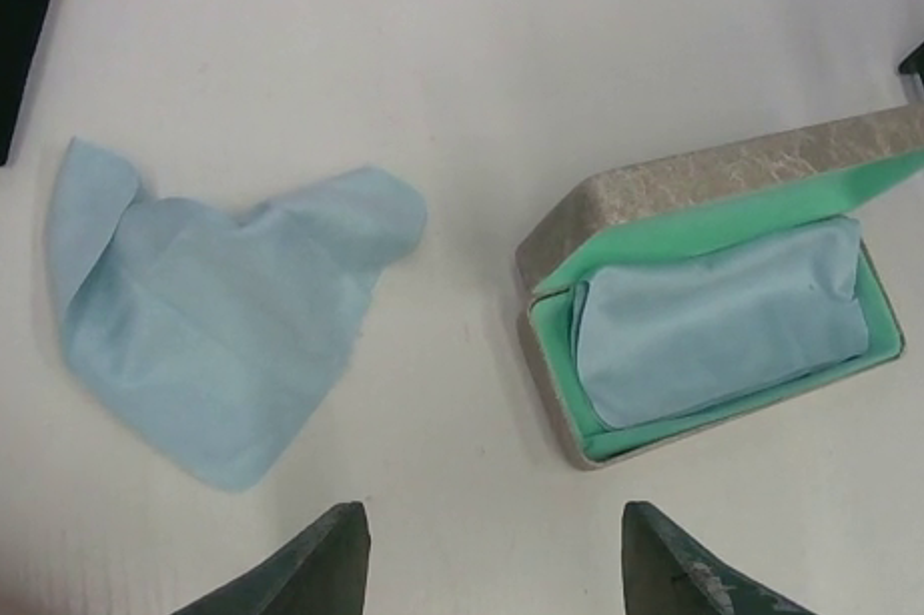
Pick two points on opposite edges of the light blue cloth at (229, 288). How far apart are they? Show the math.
Actual span: about 10.5 cm
Endpoints: (57, 188), (350, 358)
Apparent span = sqrt((350 - 57)^2 + (358 - 188)^2) = 339 px
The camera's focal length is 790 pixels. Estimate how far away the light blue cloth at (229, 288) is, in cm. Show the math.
Distance from the camera = focal length * actual span / apparent span = 790 * 10.5 / 339 = 24.5 cm
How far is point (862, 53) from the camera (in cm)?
37.9
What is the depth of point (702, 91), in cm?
34.4
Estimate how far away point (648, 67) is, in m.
0.337
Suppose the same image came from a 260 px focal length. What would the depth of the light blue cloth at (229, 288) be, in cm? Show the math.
Distance from the camera = focal length * actual span / apparent span = 260 * 10.5 / 339 = 8.1 cm
